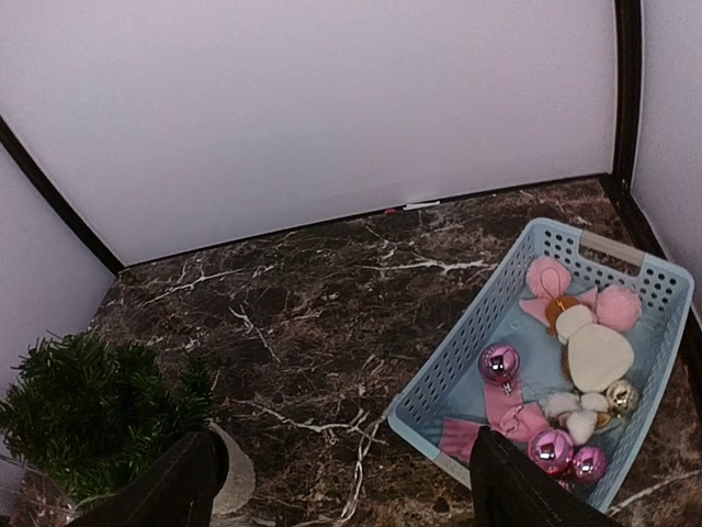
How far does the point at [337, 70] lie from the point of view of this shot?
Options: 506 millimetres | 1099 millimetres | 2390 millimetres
506 millimetres
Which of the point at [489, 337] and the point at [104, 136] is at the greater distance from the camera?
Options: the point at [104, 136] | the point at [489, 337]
the point at [104, 136]
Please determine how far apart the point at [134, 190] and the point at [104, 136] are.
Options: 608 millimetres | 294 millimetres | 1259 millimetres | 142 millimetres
142 millimetres
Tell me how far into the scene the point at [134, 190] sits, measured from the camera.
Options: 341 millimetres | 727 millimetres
727 millimetres
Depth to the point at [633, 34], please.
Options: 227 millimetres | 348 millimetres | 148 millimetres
348 millimetres
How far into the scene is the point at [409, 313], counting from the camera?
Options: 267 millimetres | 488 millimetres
488 millimetres
